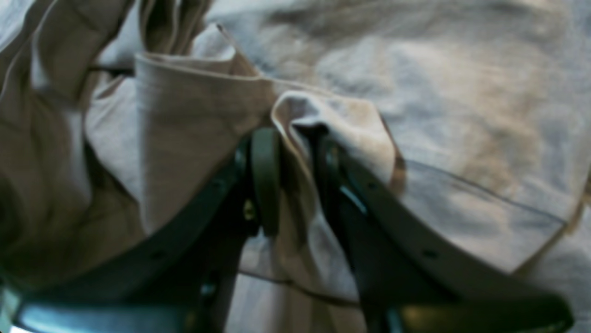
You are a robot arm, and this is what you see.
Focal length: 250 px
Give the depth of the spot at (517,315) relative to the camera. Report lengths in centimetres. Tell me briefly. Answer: Estimated at 3.9 cm.
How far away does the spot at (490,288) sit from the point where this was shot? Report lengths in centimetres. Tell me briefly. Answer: 4.8 cm from the camera.
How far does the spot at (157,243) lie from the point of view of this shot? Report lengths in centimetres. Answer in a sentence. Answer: It's 6.1 cm away.
